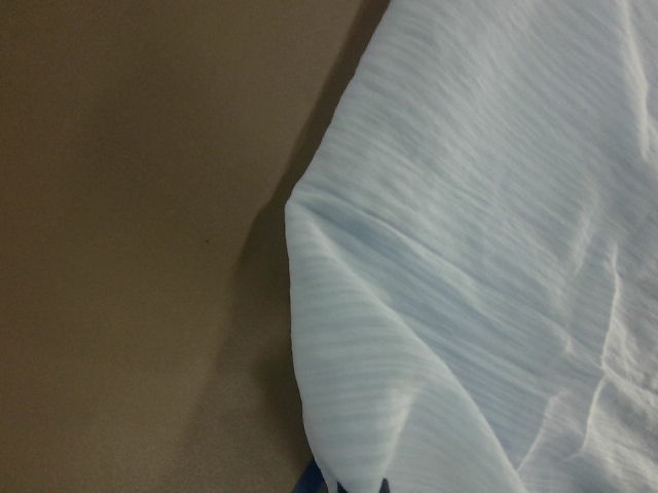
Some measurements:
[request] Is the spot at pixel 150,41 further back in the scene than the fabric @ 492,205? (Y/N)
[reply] N
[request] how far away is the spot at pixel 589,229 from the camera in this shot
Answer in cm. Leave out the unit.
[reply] 21.3
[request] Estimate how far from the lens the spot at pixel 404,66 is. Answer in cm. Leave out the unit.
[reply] 17.9
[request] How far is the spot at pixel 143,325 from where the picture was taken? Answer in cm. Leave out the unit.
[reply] 16.5
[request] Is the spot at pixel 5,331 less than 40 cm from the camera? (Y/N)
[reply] Y
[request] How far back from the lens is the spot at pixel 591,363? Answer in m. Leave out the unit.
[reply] 0.221
